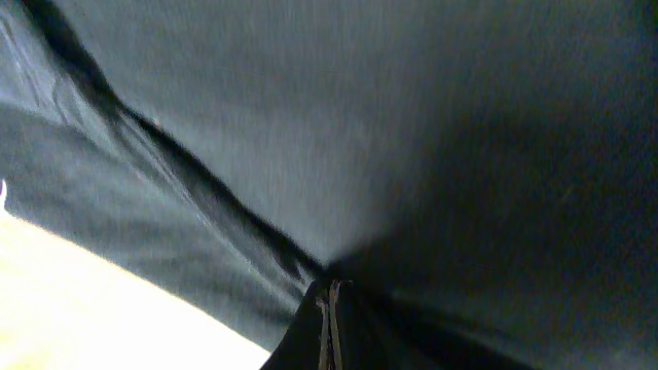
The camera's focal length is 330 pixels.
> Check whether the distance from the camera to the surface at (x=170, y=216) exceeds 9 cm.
yes
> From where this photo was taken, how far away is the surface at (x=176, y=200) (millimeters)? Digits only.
116
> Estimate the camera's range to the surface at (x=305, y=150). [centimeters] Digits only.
9.4
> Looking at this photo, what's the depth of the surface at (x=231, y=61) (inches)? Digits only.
3.6
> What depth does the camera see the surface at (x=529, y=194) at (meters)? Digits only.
0.078
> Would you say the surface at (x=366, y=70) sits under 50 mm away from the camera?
no
